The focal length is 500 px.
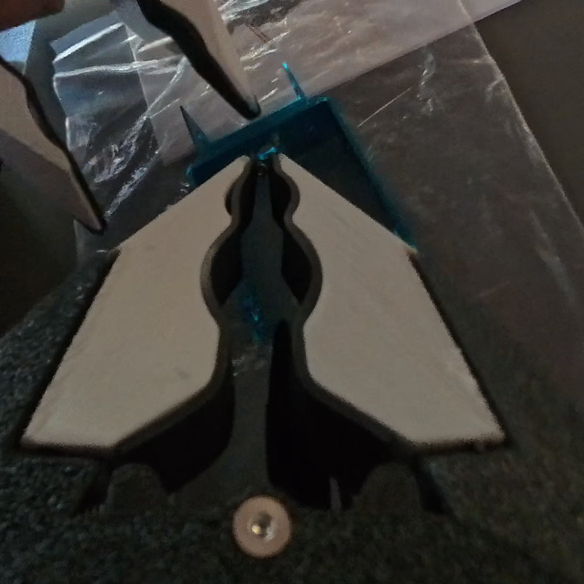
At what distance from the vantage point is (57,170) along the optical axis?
143 mm

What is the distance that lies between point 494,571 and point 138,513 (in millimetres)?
37

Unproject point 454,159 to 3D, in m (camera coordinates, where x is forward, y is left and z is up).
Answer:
(0.171, -0.056, 0.048)

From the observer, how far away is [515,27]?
17.3 centimetres

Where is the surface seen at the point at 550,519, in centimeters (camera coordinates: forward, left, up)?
(6.2, -2.9, -2.4)

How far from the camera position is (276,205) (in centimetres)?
12.7

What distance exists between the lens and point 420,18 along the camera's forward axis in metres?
0.183

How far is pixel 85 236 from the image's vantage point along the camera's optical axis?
0.202 m

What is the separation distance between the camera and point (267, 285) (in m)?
0.179

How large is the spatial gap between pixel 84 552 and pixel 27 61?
0.258m

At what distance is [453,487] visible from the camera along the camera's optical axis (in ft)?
0.212

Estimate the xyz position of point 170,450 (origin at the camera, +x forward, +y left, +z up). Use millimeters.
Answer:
(72, 17, -21)

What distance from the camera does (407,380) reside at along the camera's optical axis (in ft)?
0.247

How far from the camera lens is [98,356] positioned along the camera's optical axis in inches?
3.00
